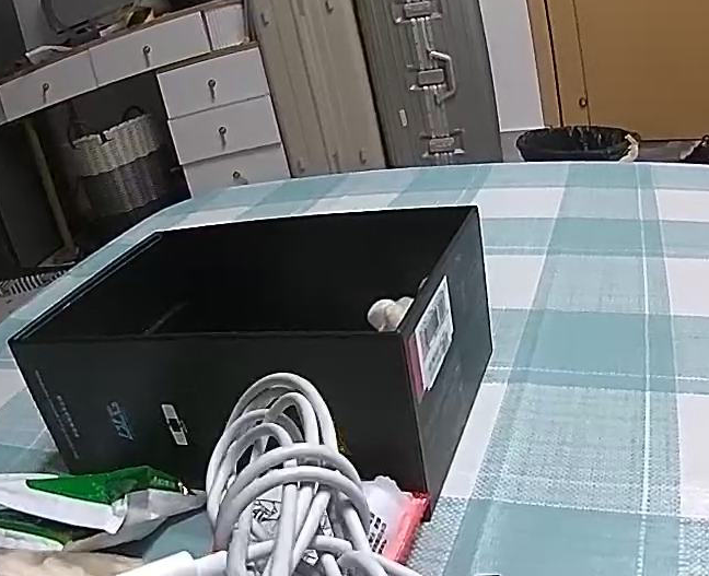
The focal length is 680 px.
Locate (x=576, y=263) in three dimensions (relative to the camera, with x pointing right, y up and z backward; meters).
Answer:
(0.138, 0.019, -0.408)

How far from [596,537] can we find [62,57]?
7.594ft

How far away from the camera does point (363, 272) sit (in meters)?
0.328

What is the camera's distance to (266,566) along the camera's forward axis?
9.7cm

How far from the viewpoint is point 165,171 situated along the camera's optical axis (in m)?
2.308

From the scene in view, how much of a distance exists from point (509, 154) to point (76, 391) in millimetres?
2244

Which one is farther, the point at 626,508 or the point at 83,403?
the point at 83,403

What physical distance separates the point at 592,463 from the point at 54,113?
254.9cm

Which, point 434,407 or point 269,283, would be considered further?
point 269,283

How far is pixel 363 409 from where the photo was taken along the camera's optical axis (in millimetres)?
216

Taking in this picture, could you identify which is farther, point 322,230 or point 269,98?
point 269,98

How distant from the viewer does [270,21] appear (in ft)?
6.347

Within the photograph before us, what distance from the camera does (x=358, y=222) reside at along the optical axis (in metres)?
0.318

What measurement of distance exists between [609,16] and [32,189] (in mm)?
2256

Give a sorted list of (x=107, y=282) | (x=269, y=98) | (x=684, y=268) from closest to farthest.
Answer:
(x=107, y=282), (x=684, y=268), (x=269, y=98)

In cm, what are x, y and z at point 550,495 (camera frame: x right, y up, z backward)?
(7.2, -7.4, -22.9)

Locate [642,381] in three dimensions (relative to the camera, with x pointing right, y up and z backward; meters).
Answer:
(0.130, -0.038, -0.281)

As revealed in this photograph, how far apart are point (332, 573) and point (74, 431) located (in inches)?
8.42

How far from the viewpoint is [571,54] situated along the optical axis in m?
2.298

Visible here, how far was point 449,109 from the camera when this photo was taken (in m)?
1.960

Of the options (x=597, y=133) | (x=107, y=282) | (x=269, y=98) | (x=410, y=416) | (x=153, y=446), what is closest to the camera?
(x=410, y=416)

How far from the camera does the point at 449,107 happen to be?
77.05 inches

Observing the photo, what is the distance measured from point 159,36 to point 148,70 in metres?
0.121
